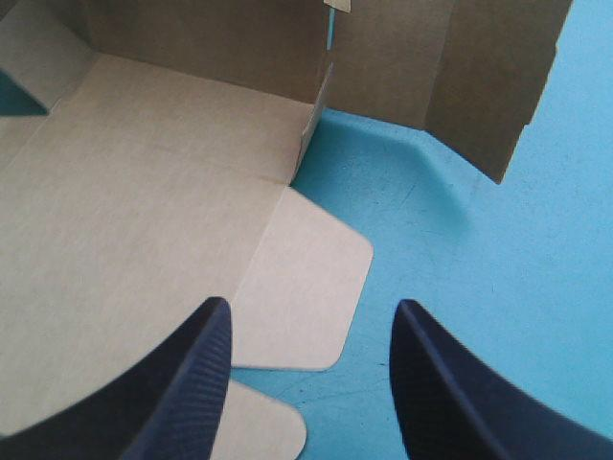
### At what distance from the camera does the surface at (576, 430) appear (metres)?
About 0.068 metres

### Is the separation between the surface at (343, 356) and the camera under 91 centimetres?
Yes

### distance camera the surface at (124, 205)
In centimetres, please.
About 44.8 centimetres

